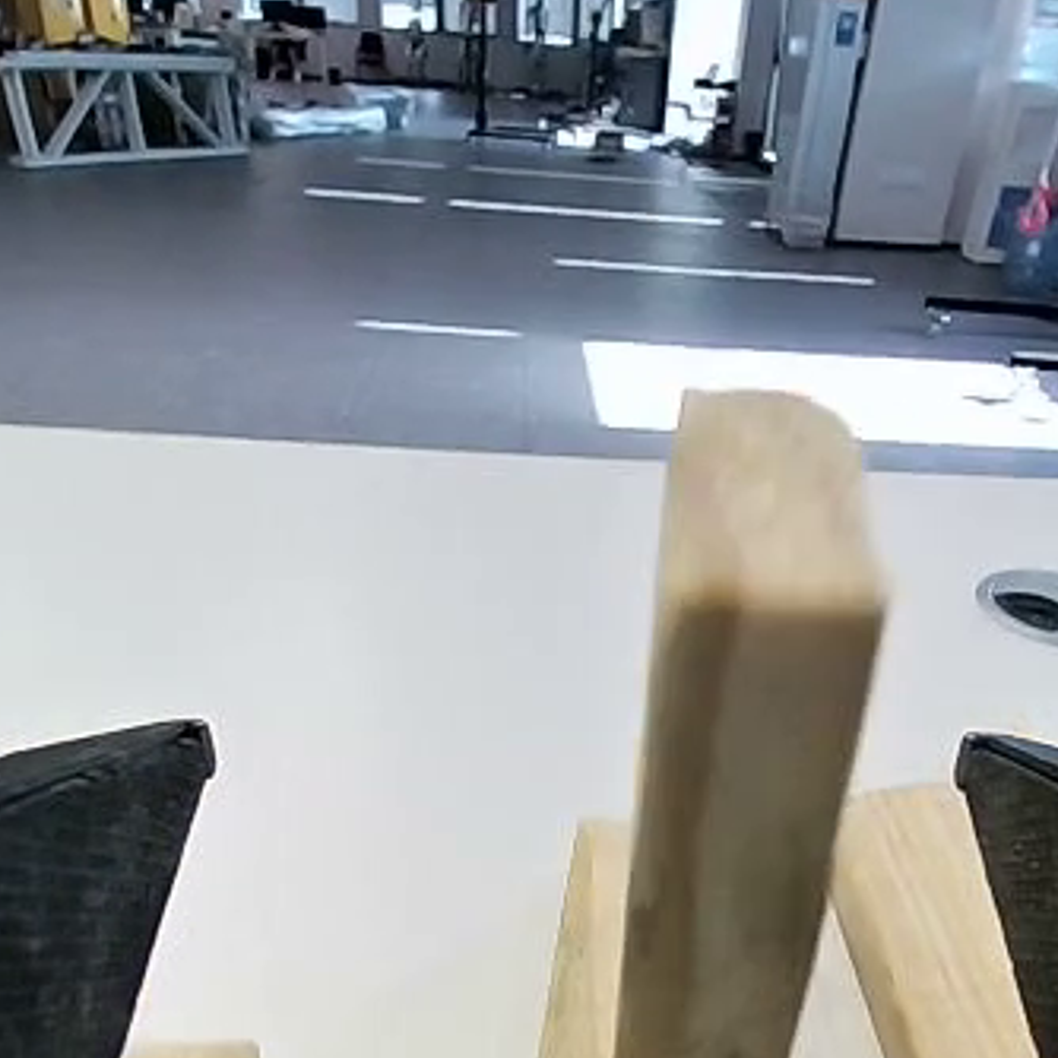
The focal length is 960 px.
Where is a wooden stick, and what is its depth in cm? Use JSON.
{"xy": [768, 565], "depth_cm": 4.9}
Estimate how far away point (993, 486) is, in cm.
45.2
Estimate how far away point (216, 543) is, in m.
0.352
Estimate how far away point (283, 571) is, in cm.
33.7
